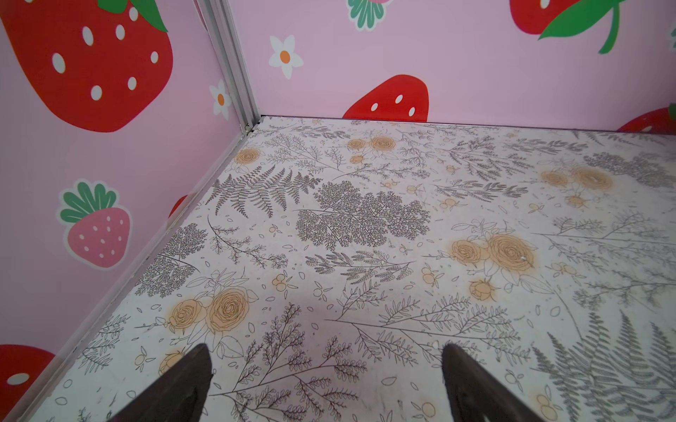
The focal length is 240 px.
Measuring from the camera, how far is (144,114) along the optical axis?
30.0 centimetres

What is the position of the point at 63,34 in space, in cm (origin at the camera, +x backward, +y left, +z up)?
(-22.2, 24.8, 16.5)

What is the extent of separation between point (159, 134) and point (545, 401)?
471 millimetres

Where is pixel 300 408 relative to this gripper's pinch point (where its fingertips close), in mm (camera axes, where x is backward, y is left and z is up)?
(-77, 19, -75)

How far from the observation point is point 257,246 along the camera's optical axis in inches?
10.48

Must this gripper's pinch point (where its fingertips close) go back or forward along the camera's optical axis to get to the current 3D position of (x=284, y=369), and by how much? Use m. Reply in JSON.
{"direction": "forward", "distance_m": 0.093}

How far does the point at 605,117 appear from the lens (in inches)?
14.46

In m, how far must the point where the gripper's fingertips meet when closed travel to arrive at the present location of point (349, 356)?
0.109

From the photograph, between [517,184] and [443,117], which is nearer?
[517,184]

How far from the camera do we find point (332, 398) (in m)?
0.173

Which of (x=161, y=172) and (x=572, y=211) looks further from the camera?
(x=161, y=172)

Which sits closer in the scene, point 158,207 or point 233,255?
point 233,255

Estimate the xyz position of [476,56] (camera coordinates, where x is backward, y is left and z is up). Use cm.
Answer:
(-35.7, -22.4, 23.5)

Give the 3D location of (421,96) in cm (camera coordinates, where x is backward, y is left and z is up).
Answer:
(-41.1, -16.3, 20.5)

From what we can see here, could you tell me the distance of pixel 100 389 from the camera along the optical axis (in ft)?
0.620

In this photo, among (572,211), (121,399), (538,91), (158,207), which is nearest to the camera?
(121,399)

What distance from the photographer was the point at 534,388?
0.167m

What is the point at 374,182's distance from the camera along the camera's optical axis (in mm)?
318

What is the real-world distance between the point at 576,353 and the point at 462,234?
11.8 cm

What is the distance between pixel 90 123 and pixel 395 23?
408 mm

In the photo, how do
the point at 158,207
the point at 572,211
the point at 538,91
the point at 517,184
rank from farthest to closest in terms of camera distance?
the point at 538,91 > the point at 158,207 > the point at 517,184 > the point at 572,211

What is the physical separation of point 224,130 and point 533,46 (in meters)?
0.500

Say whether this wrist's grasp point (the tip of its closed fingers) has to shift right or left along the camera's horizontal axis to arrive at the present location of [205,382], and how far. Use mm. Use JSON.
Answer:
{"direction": "left", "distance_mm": 45}

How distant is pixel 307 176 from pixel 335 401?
0.820 feet

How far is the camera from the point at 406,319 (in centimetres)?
20.3

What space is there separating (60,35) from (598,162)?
61.2 centimetres

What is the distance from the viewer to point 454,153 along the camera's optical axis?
0.343 m
